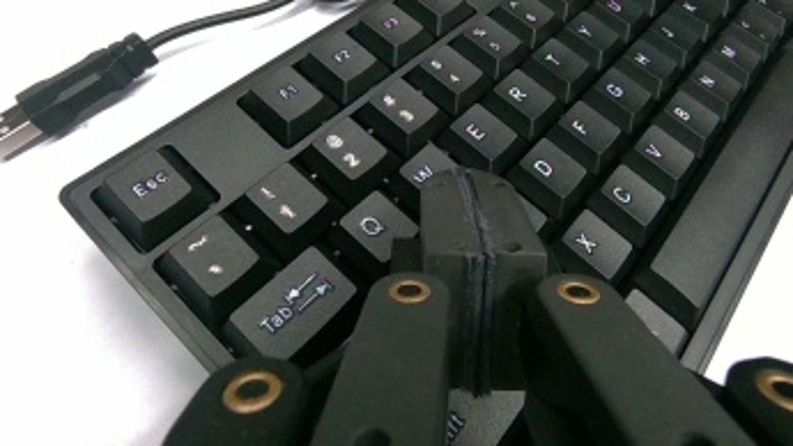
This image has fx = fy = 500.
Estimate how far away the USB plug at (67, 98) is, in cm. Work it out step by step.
True size ~ 1.2 cm
Opposite edges: (54, 76), (78, 117)
Size in the image = sqrt((78 - 54)**2 + (117 - 76)**2) = 48 px
Distance = focal length * true size / size in the image = 500 * 1.2 / 48 = 12.5 cm
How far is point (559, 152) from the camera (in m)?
0.128
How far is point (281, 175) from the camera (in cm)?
11.2
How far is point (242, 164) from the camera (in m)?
0.115
